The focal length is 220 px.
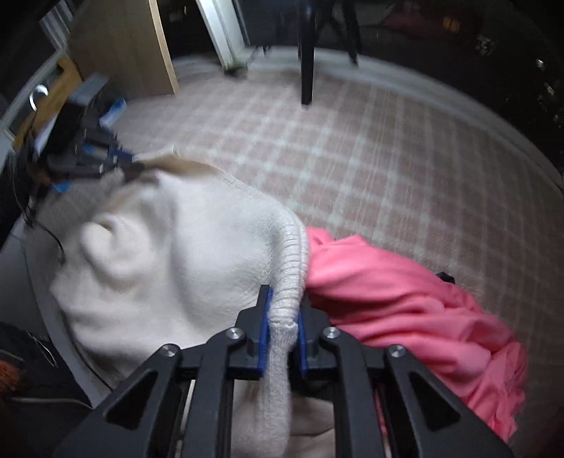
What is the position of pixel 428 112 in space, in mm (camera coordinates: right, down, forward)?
(205, -172, 217)

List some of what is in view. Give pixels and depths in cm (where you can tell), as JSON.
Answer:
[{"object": "pale wooden panel", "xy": [123, 46]}, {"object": "black furniture leg", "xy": [307, 70], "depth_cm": 23.4}, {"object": "crumpled pink garment", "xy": [405, 299]}]

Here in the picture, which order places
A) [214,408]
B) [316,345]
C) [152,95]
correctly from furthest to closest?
[152,95], [316,345], [214,408]

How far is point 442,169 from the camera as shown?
0.612ft

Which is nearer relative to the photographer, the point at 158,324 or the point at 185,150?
the point at 158,324

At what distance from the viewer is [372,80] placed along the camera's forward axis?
254 millimetres

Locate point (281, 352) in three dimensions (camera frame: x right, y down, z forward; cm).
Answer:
(0.0, 4.9, 8.2)

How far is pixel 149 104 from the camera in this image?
13.90 inches

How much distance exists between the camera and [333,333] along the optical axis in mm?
74

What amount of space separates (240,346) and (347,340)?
38 mm

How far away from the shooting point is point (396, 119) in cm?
21.9

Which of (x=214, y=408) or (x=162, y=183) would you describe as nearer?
(x=214, y=408)

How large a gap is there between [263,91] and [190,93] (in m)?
0.16

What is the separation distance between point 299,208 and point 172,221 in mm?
117

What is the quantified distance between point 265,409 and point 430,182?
0.23 m

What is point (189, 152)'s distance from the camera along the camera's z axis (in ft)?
0.84

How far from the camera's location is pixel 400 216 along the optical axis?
179 millimetres

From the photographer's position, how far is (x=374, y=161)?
0.665 ft
